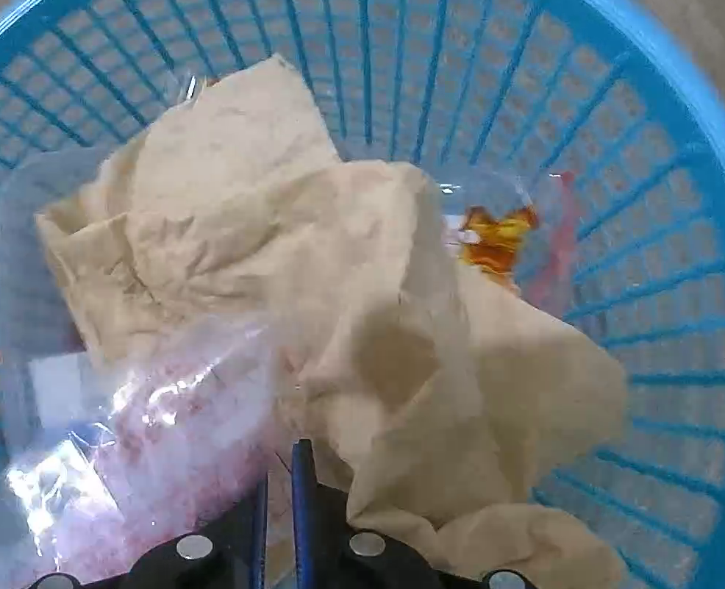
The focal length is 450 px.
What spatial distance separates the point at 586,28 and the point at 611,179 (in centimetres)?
3.8

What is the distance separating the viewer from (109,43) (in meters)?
0.101

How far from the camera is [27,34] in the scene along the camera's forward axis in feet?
0.274

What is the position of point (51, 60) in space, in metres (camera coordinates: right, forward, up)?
(-0.082, 0.093, 0.071)

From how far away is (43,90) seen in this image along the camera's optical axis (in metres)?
0.098

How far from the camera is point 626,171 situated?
9.4 cm

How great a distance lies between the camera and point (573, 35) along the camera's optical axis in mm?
83

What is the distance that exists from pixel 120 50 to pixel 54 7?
26 mm

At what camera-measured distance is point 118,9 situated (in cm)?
9.3

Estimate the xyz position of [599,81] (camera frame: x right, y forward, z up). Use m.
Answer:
(0.057, 0.086, 0.050)

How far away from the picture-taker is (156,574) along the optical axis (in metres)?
0.053

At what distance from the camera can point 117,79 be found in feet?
0.369

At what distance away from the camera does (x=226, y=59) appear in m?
0.123

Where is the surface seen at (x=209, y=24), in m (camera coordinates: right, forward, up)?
(-0.039, 0.109, 0.080)
